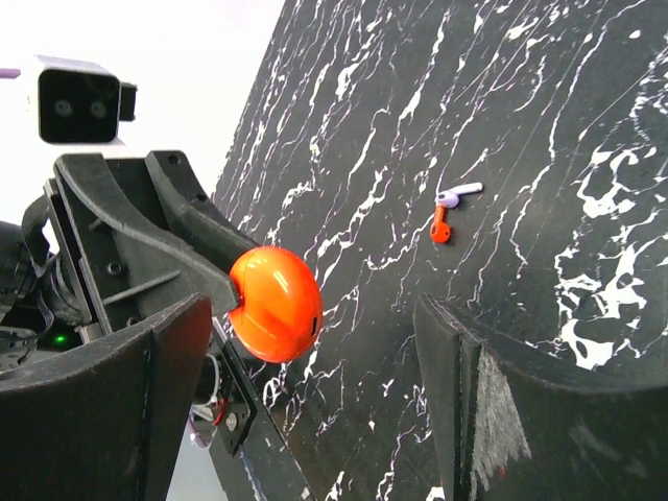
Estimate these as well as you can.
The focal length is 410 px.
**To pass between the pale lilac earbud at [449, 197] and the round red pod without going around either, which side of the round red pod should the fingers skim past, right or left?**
right

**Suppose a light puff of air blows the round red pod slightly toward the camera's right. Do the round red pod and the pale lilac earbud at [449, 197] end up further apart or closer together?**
closer together

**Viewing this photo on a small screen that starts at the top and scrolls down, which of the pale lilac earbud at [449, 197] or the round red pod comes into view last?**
the round red pod

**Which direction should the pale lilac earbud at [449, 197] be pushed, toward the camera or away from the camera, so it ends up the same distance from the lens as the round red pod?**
toward the camera

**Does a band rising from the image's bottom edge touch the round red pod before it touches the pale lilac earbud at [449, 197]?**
yes

